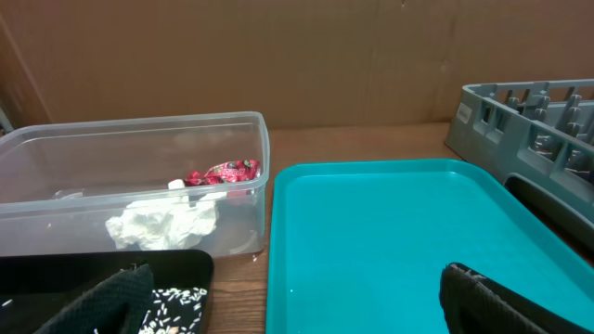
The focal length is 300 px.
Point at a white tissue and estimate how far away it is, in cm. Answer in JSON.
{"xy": [160, 224], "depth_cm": 27.9}
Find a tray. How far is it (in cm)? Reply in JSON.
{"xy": [378, 221], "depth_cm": 36.5}
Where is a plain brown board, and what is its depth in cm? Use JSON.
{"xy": [322, 63], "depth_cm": 55.8}
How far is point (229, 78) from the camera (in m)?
0.569
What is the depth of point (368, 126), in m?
0.623
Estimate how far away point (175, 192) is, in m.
0.262
